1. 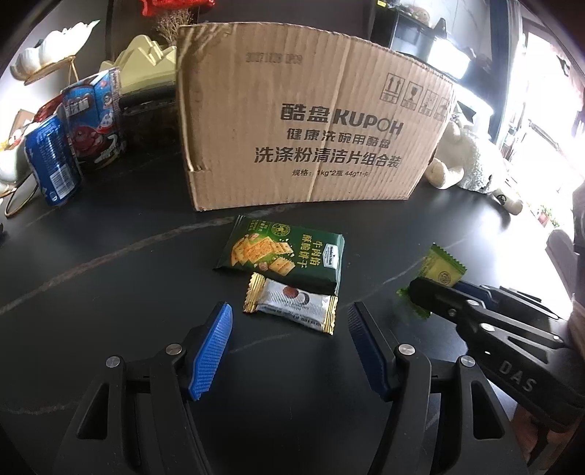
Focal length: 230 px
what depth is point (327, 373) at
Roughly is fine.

12 centimetres from the camera.

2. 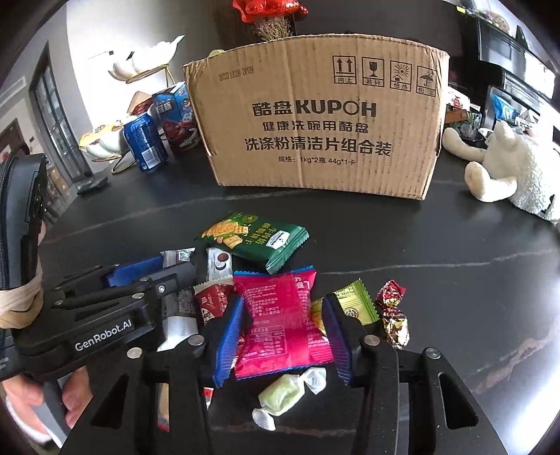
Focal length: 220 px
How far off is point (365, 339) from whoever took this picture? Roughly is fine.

7 centimetres from the camera.

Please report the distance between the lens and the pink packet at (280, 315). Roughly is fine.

I'd say 11 centimetres.

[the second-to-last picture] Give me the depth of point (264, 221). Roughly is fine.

Approximately 17 centimetres.

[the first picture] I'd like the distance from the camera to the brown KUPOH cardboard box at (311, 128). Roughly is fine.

Around 14 centimetres.

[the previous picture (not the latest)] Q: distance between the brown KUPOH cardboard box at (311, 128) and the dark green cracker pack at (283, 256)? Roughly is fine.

About 9 centimetres apart.

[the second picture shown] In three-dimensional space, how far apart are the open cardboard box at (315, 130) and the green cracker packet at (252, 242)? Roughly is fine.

Roughly 11 centimetres.

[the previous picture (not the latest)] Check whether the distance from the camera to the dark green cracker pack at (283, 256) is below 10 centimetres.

No.

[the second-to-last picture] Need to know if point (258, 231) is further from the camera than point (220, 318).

Yes.

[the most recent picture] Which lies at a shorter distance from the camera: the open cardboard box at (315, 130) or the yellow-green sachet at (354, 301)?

The yellow-green sachet, I think.

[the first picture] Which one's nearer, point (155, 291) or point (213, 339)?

Point (213, 339) is closest.

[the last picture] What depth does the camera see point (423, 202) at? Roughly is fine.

Somewhere near 19 centimetres.

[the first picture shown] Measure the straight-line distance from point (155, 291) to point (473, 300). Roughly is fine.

My estimate is 20 centimetres.

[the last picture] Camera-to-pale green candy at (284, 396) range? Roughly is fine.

The depth is 10 centimetres.

